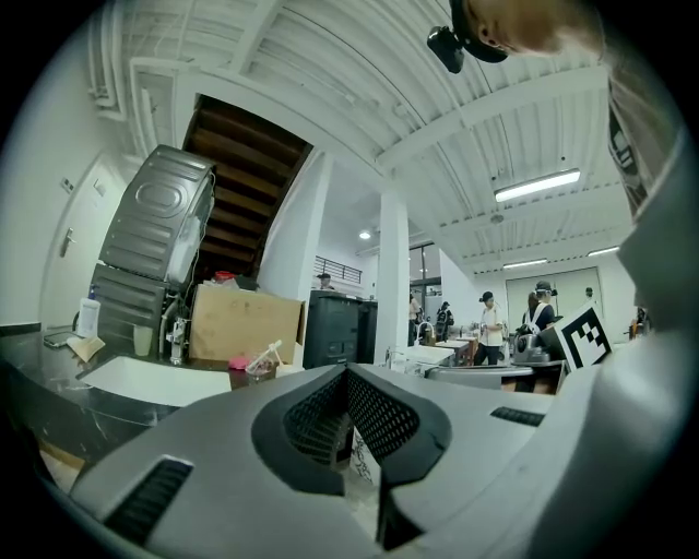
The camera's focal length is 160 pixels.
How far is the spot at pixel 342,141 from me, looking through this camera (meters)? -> 1.252 m
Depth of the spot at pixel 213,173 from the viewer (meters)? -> 0.828 m
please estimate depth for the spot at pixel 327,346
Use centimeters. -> 127.2 cm
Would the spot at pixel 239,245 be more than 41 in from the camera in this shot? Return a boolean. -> true
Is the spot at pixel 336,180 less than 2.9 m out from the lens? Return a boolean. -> false
